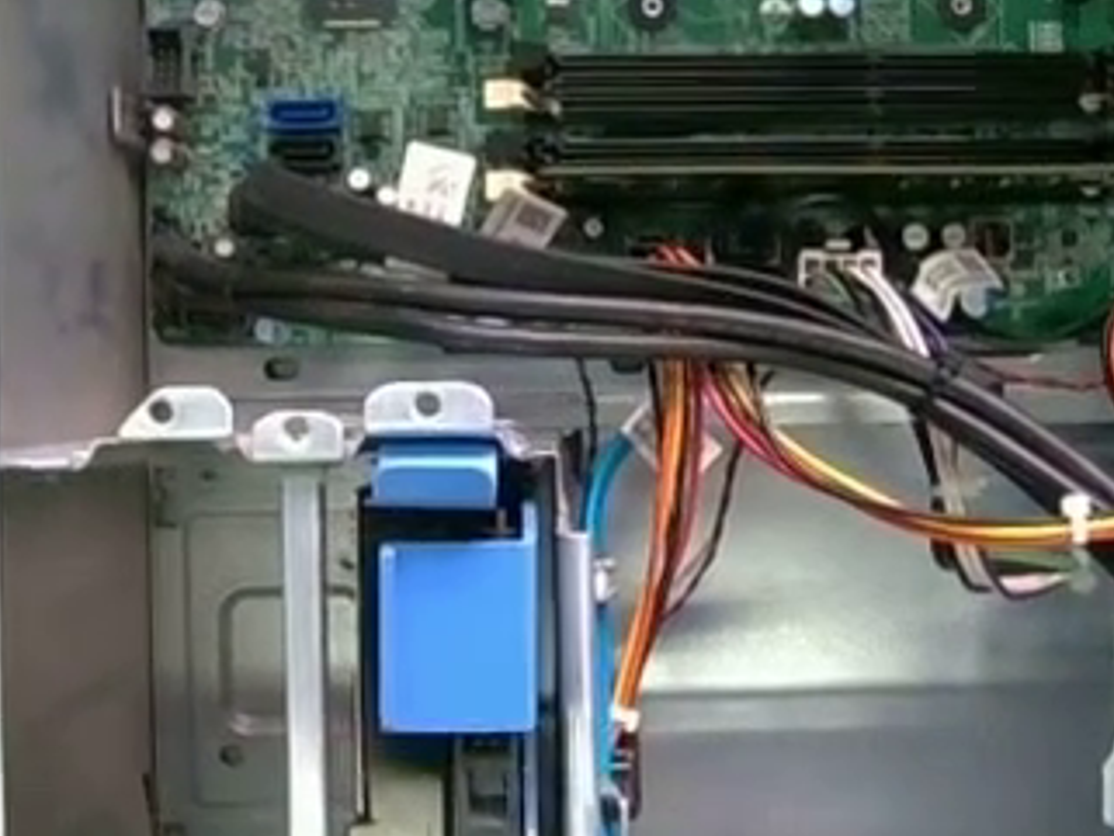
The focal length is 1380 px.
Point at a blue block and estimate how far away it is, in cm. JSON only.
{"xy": [459, 601], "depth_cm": 18.6}
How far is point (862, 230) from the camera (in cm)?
31.3
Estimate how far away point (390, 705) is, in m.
0.18
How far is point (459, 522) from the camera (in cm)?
19.0
